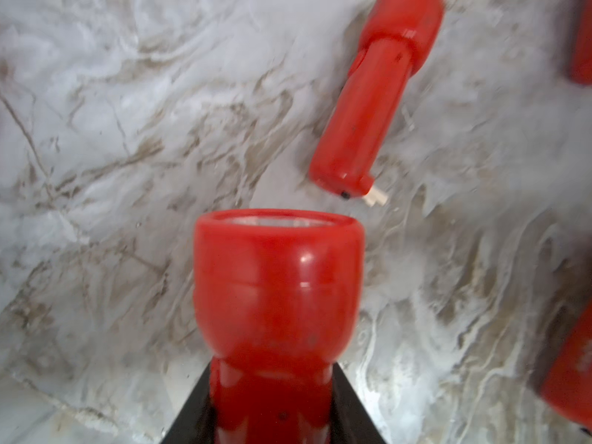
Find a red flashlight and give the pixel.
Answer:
(279, 292)

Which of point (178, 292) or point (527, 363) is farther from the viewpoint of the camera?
point (527, 363)

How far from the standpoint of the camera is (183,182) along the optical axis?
0.164 metres

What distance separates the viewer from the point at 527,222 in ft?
0.647

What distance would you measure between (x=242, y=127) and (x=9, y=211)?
16.4 cm

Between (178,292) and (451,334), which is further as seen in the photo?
(451,334)

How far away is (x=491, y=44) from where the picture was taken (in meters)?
0.216

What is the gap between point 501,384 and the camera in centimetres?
17.6

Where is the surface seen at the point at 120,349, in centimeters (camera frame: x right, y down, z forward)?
(-11.1, 7.5, 14.3)

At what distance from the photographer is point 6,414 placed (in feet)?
0.418

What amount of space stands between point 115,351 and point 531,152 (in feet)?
1.041

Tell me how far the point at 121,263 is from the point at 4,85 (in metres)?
0.146

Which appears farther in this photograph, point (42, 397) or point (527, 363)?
point (527, 363)

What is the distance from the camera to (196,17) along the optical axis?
18.3cm

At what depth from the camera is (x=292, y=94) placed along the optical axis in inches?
7.30

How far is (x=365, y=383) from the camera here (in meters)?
0.163

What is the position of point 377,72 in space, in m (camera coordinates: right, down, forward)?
(0.047, -0.082, 0.155)

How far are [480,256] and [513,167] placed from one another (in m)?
0.068
